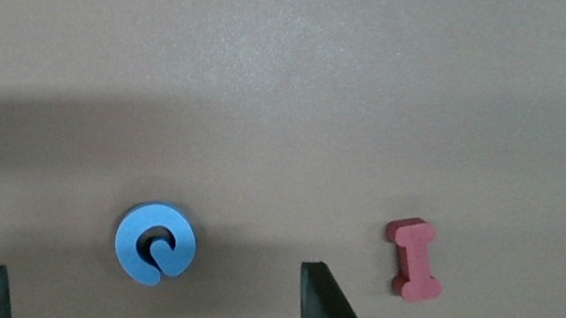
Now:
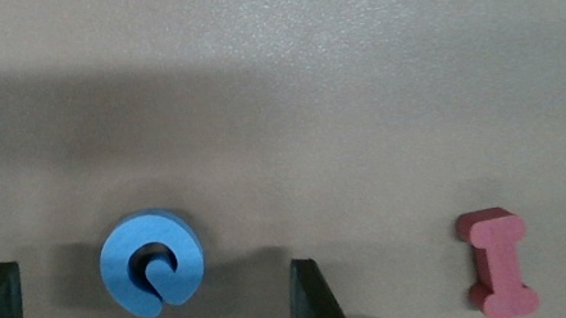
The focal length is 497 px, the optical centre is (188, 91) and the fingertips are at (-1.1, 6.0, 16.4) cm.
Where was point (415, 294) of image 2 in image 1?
[353, 280]
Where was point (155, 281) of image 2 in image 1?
[157, 257]
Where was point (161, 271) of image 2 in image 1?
[162, 249]
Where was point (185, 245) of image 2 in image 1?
[182, 229]
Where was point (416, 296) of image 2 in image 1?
[353, 283]
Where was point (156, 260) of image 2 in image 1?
[159, 240]
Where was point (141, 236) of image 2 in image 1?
[149, 220]
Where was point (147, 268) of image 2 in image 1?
[152, 246]
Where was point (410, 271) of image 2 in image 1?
[350, 262]
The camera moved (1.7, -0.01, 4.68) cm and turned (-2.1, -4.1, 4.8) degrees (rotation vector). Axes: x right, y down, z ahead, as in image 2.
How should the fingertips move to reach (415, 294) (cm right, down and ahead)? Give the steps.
Match in image 1: (353, 280)
Lens distortion: small
Corrected for the turn = (353, 280) rotated by (2.1, 4.1, -4.8) degrees = (406, 248)
Shift in y = 248 - 294 = -46 px
Pixels from centre = 248 - 91 = 157 px
Depth = (focal length * move down - pixels from centre * move ahead) / shift = (497 * (-0.01) - 157 * 4.68) / (-46) = (-4.97 - 734.76) / (-46) = -739.73 / (-46) = 16.1 cm
Right of the camera = (x - centre x) * depth / focal length = (415 - 188) * 16.1 / 497 = 7.4 cm
Down from the camera = (y - centre y) * depth / focal length = (294 - 91) * 16.1 / 497 = 6.6 cm
From the fingertips = (right, down, depth) - fingertips = (7.4, 6.6, 16.1) - (-1.1, 6.0, 16.4) = (8.5, 0.6, -0.3) cm
If I closed now, would that point be between the fingertips? no
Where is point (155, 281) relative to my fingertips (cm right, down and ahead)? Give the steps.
Match in image 1: (157, 257)
Lens distortion: small
Corrected for the turn = (157, 257) rotated by (2.1, 4.1, -4.8) degrees = (206, 237)
Shift in x = 206 - 155 = 51 px
Pixels from centre = 206 - 188 = 18 px
Depth = (focal length * move right - pixels from centre * move ahead) / shift = (497 * 1.7 - 18 * 4.68) / 51 = (844.9 - 84.24) / 51 = 760.66 / 51 = 14.9 cm
Right of the camera = (x - centre x) * depth / focal length = (155 - 188) * 14.9 / 497 = -1.0 cm
Down from the camera = (y - centre y) * depth / focal length = (281 - 91) * 14.9 / 497 = 5.7 cm
From the fingertips = (right, down, depth) - fingertips = (-1.0, 5.7, 14.9) - (-1.1, 6.0, 16.4) = (0.1, -0.3, -1.5) cm
If I closed now, would that point be between the fingertips? yes
